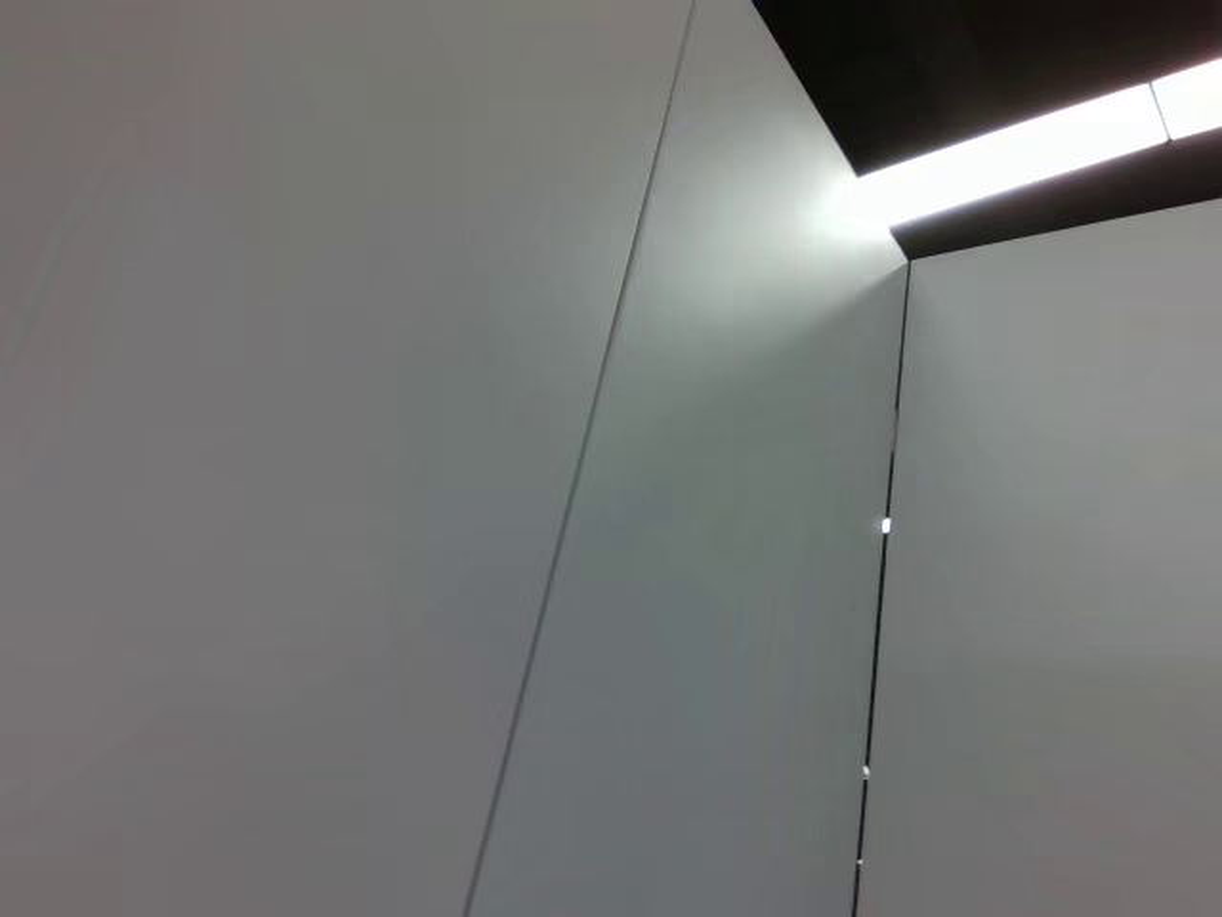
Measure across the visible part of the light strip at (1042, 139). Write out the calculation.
Actual size ≈ 14.9 cm
Endpoints: (1036, 119), (1055, 177)
Apparent size = √((1055 - 1036)² + (177 - 119)²) = 61 px
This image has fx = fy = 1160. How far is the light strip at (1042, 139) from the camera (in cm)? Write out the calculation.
Depth = focal length · actual size / apparent size = 1160 · 14.9 / 61 = 283.3 cm
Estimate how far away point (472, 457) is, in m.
0.56
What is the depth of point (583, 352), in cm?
64.9
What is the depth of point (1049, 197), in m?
2.90
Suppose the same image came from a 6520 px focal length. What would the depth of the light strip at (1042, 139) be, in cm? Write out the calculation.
Depth = focal length · actual size / apparent size = 6520 · 14.9 / 61 = 1592.6 cm
